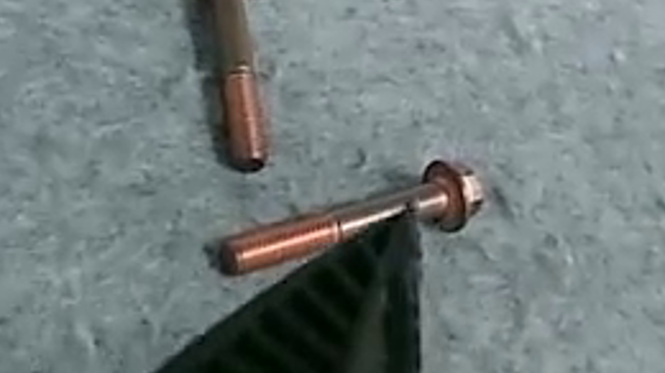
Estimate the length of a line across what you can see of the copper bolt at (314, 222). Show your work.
True span: about 7.4 cm
Edge pixels: (221, 242), (482, 188)
Span in pixels = sqrt((482 - 221)^2 + (242 - 188)^2) = 267 px
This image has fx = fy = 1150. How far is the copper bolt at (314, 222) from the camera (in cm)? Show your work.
Depth = focal length * true span / span in pixels = 1150 * 7.4 / 267 = 31.9 cm
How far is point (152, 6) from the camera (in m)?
0.336
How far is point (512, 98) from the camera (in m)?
0.378
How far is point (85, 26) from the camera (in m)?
0.319
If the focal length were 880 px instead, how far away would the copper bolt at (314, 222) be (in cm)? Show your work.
Depth = focal length * true span / span in pixels = 880 * 7.4 / 267 = 24.4 cm
